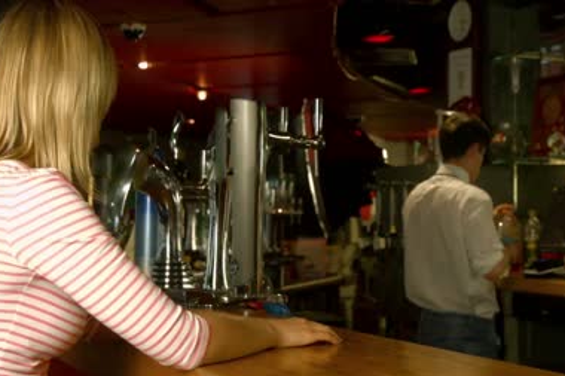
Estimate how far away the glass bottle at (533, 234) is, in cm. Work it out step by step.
Opposite edges: (531, 209), (531, 265)
Physical size ≈ 27.8 cm
Size in pixels = 265 - 209 = 56 px
Focal length ≈ 770 px
Depth = focal length · physical size / size in pixels = 770 · 27.8 / 56 = 382.2 cm
